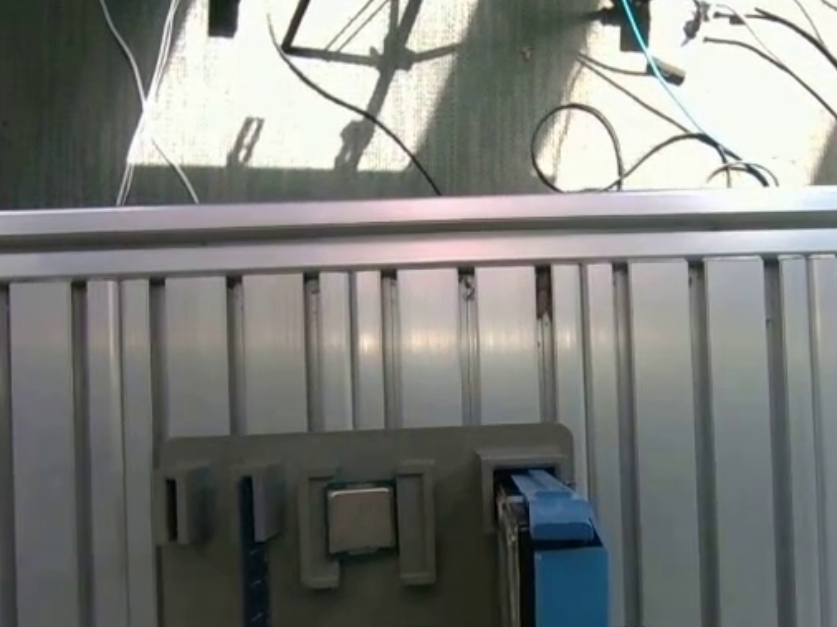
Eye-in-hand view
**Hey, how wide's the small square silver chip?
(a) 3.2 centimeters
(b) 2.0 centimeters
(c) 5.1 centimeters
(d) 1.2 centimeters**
(a) 3.2 centimeters

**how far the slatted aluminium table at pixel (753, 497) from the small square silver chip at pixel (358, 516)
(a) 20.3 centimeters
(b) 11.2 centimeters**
(a) 20.3 centimeters

